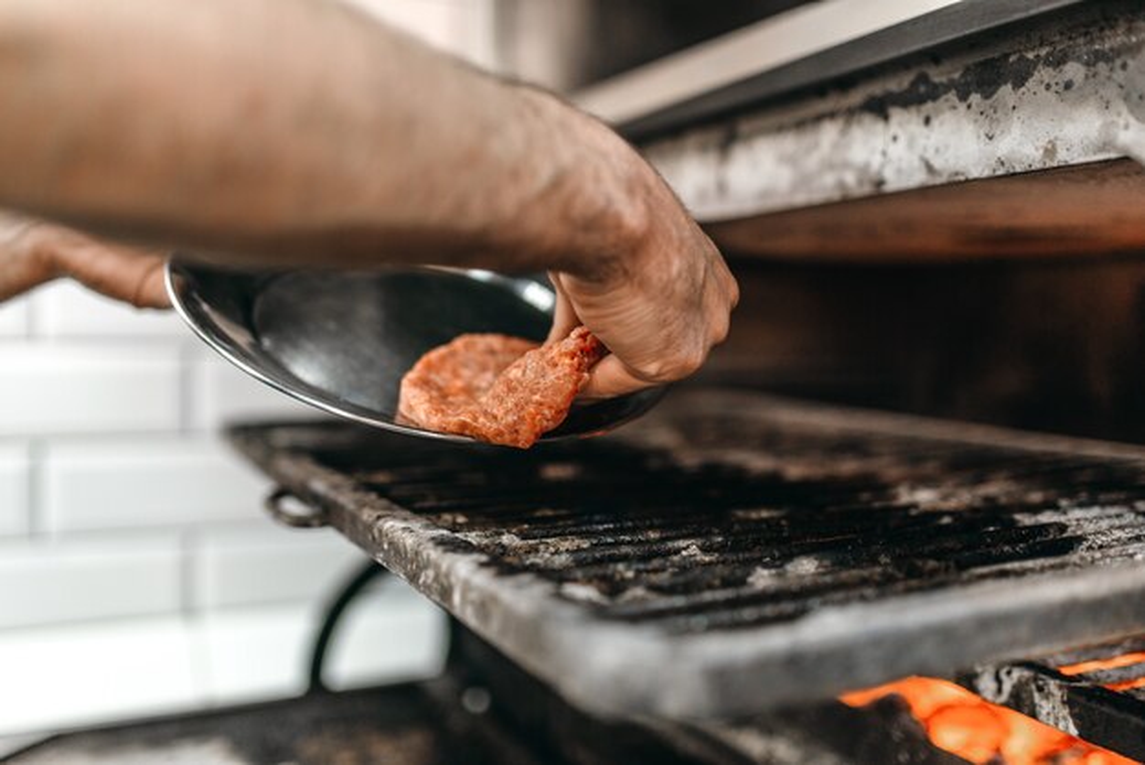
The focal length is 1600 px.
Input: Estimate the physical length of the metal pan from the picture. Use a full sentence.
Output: The span of the metal pan along its longest direction is 26.4 cm.
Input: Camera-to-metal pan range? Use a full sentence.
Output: The camera is separated from the metal pan by 86.4 cm.
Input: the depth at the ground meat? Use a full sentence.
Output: By my estimate, the ground meat is 76.9 cm from the camera.
